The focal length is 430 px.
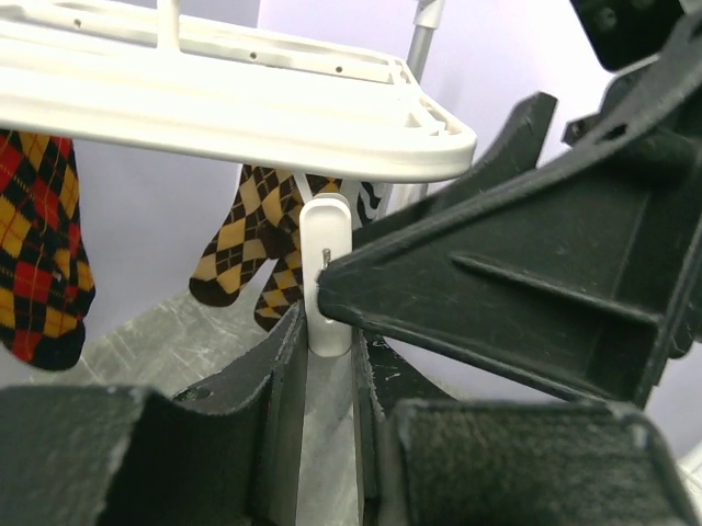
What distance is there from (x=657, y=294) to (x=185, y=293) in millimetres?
826

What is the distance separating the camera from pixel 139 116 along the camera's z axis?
0.112m

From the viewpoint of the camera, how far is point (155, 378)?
636 mm

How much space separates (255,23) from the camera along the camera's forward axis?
0.725m

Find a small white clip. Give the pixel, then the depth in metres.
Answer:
[326, 225], 0.120 metres

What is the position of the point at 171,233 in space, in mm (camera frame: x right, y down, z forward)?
(-310, -56, 746)

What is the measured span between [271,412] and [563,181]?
0.288 ft

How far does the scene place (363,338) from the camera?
0.371 ft

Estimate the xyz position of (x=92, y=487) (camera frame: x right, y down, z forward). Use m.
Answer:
(-0.018, 0.016, 0.030)

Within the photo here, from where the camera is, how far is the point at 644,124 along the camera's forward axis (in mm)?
100

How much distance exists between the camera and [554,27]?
1.762ft

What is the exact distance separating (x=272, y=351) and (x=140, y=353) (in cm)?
66.0

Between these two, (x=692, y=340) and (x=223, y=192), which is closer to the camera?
(x=692, y=340)

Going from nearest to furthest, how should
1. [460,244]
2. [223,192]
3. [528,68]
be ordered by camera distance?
[460,244] < [528,68] < [223,192]

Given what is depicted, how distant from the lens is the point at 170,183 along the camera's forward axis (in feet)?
2.287

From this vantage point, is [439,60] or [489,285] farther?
[439,60]

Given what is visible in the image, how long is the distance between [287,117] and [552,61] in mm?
562

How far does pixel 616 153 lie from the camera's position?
0.334 feet
